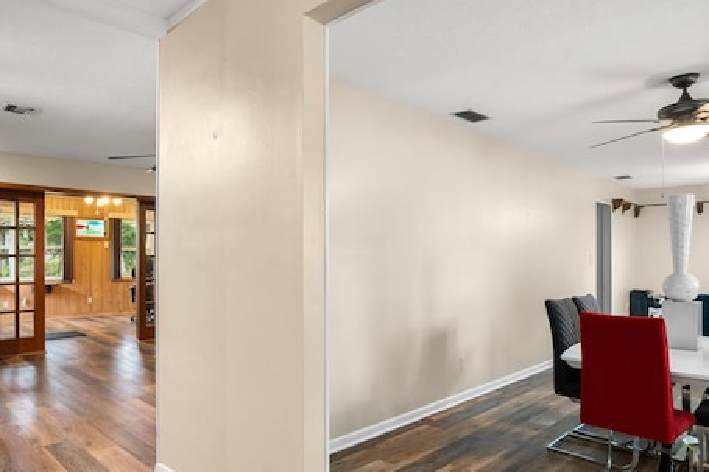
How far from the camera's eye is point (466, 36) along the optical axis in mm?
2985

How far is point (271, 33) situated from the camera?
6.99ft

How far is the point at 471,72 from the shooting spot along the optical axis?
11.5ft

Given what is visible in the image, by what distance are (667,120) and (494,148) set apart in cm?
163

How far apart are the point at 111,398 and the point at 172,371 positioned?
218 centimetres

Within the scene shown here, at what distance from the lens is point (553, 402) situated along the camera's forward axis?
181 inches

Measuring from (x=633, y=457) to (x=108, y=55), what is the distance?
13.9 ft

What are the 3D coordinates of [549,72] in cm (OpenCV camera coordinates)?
(129, -109, 356)

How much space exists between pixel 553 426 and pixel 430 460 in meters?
1.30

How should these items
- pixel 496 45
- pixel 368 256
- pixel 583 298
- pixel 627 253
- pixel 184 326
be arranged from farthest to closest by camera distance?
pixel 627 253
pixel 583 298
pixel 368 256
pixel 496 45
pixel 184 326

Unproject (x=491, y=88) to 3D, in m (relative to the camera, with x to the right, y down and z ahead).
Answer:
(0.98, -1.07, 3.81)

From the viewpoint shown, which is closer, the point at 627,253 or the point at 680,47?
the point at 680,47

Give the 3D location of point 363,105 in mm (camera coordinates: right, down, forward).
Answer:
(53, -948, 3722)

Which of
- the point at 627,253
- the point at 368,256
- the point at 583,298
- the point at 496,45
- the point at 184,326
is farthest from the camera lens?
the point at 627,253

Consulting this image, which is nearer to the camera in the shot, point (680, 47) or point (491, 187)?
point (680, 47)

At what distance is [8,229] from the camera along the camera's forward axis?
5.91 meters

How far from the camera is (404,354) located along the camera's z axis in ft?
13.0

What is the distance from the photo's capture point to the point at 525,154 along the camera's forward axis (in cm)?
570

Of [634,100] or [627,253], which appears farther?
[627,253]

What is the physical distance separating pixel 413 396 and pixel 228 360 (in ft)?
7.11

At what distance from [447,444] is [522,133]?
3.06m

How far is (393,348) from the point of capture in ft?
12.7

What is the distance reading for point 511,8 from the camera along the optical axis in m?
2.68
